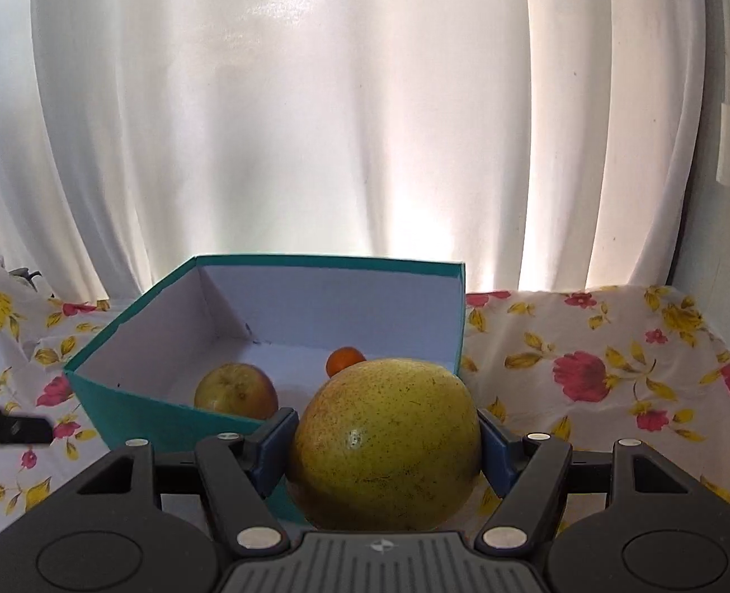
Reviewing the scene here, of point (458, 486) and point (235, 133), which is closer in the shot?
point (458, 486)

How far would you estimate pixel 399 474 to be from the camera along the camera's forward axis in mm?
92

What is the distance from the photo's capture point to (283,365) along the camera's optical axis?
42.3 cm

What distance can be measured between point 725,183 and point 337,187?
41.4 centimetres

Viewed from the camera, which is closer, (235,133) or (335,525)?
(335,525)

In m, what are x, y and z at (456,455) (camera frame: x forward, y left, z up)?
(0.098, -0.023, -0.040)

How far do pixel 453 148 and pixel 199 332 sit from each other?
34.3 cm

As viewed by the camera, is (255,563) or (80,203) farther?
(80,203)

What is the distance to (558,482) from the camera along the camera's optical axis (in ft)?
0.224

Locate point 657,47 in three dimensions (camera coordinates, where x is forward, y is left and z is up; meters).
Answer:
(0.331, -0.336, 0.299)

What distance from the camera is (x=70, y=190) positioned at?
44.9 centimetres

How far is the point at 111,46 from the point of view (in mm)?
360

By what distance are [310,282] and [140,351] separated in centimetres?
17.9

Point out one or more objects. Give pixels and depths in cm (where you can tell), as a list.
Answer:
- small orange fruit [345,360]
- flowered cloth [627,387]: 34.1 cm
- large yellow-green speckled fruit [387,443]: 9.4 cm
- apple [236,390]: 31.0 cm
- teal box [151,416]: 23.6 cm

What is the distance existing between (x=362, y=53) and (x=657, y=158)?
1.222ft

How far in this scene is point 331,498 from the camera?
0.095 m

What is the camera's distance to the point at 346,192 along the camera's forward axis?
469mm

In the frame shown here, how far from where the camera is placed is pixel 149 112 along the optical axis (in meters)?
0.411
